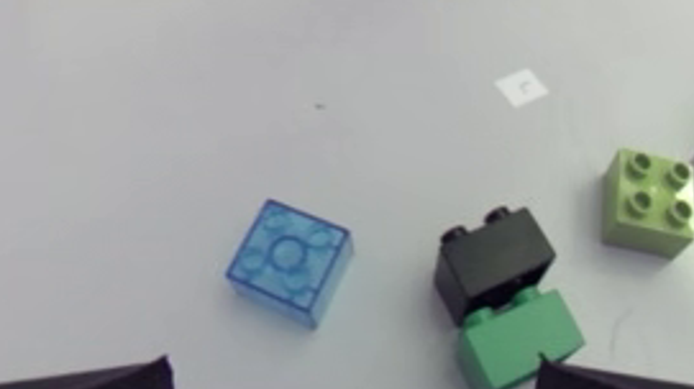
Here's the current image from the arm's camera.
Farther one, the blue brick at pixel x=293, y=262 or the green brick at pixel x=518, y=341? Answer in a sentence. Between the blue brick at pixel x=293, y=262 and the green brick at pixel x=518, y=341, the one lying at greater depth is the blue brick.
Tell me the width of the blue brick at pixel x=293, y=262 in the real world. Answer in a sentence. The blue brick at pixel x=293, y=262 has a width of 3.4 cm.
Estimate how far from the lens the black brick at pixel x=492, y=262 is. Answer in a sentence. The scene depth at the black brick at pixel x=492, y=262 is 16.8 cm.
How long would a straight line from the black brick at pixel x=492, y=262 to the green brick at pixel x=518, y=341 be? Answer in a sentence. The distance separating the black brick at pixel x=492, y=262 and the green brick at pixel x=518, y=341 is roughly 2.5 cm.
